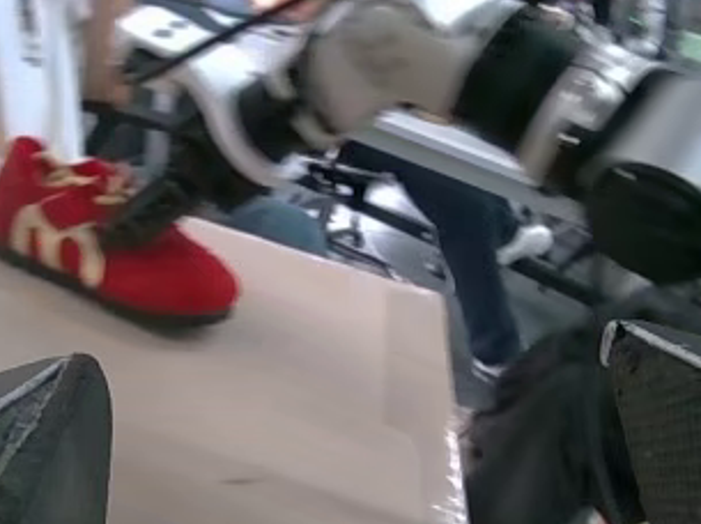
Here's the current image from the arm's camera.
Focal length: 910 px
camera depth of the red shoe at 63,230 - 504 mm
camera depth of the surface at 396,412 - 506 mm
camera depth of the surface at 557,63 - 390 mm
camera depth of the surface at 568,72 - 388 mm
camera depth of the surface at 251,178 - 485 mm
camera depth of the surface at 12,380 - 79 mm
